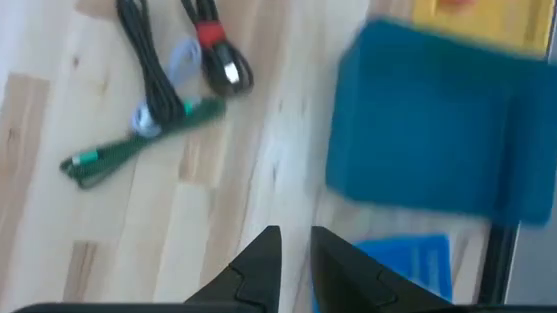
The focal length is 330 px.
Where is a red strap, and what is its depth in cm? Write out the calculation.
Location: (211, 35)
Edges: (198, 37), (223, 29)
Apparent size = sqrt((223 - 198)**2 + (37 - 29)**2) = 26 px
Physical size ~ 2.7 cm
Distance from the camera = focal length * physical size / apparent size = 330 * 2.7 / 26 = 34.3 cm
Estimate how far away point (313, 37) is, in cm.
37.4
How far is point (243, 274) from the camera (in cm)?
7.1
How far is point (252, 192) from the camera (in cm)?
36.3
